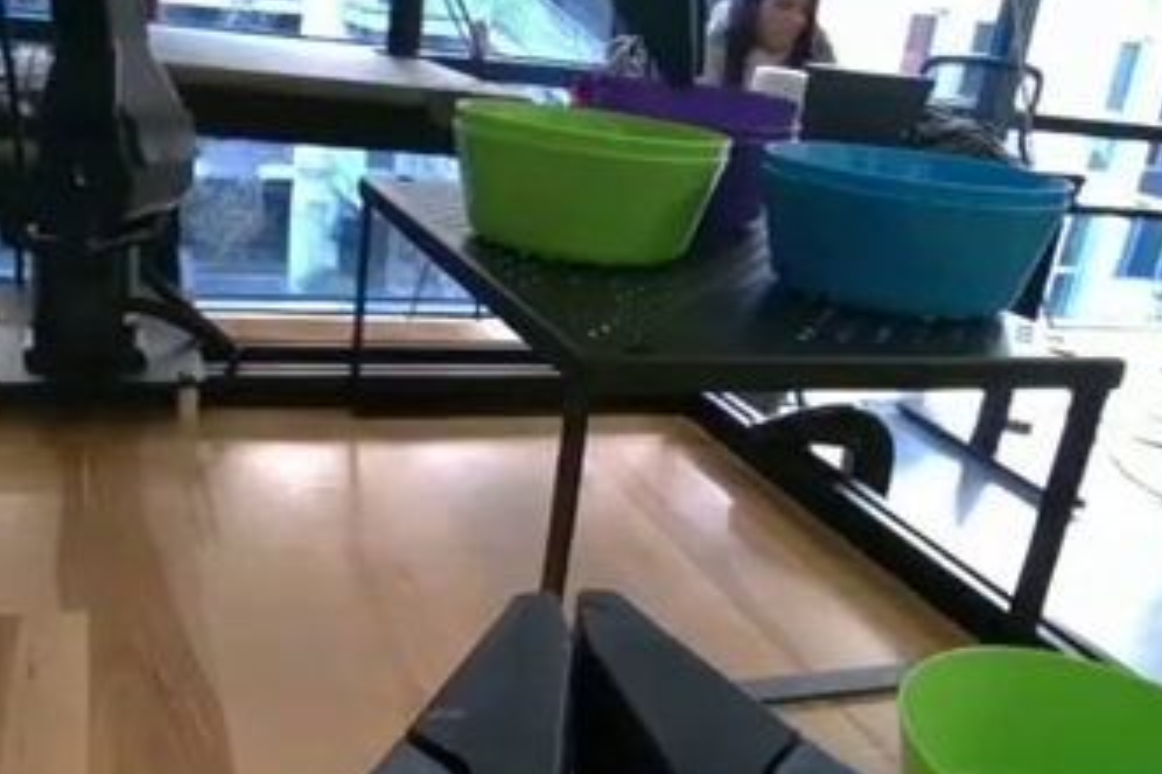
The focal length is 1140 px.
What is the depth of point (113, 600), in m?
0.448
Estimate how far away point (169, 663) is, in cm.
41.3
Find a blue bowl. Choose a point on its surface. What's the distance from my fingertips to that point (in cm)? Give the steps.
Where the fingertips would meet: at (577, 640), depth ≈ 10.9 cm
Blue bowl: at (911, 250), depth ≈ 42.8 cm
Ahead = object depth − fingertip depth = 42.8 − 10.9 = 31.9 cm
Right of the fingertips ≈ 15.7 cm
Down from the fingertips ≈ -9.3 cm
Straight-line distance = √(ahead² + right² + down²) = √(31.9² + 15.7² + (-9.3)²) = 36.8 cm
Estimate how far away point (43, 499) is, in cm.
52.7
